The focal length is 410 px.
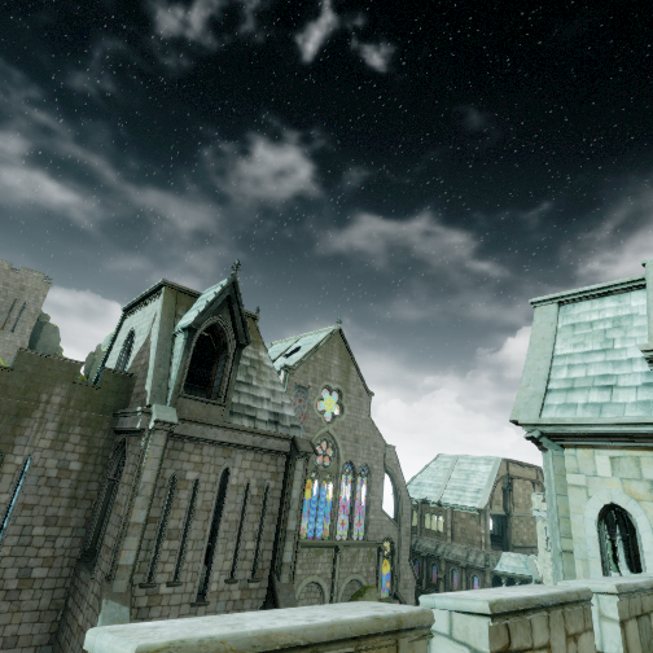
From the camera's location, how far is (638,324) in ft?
37.6

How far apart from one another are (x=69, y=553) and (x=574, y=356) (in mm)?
19195

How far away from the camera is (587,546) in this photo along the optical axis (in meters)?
9.97

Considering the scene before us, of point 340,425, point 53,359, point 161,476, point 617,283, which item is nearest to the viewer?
point 617,283

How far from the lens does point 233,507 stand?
692 inches

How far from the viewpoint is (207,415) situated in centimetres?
1724

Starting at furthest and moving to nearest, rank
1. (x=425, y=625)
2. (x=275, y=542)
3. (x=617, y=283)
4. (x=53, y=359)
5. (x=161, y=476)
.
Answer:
(x=275, y=542)
(x=53, y=359)
(x=161, y=476)
(x=617, y=283)
(x=425, y=625)

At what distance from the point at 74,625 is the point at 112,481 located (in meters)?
4.54

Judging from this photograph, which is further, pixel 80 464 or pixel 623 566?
pixel 80 464

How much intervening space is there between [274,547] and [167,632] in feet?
59.5

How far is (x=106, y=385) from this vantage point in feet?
59.8

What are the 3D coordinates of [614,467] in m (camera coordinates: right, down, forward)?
(6.69, 3.24, 9.98)

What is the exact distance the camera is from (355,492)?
4217 cm

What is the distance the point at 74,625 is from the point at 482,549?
43.3 metres

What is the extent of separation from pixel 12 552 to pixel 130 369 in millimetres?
7625

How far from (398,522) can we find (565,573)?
3855 centimetres

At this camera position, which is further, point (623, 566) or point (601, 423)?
point (623, 566)

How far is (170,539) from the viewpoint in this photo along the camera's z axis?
622 inches

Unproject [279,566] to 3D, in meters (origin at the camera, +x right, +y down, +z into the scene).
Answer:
(-1.99, 9.89, 18.02)

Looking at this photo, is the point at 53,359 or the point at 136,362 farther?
the point at 136,362

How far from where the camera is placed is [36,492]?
16125 millimetres

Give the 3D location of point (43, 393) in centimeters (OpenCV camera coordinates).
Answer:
(-1130, 262, 1669)

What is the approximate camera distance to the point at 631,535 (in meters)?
13.2
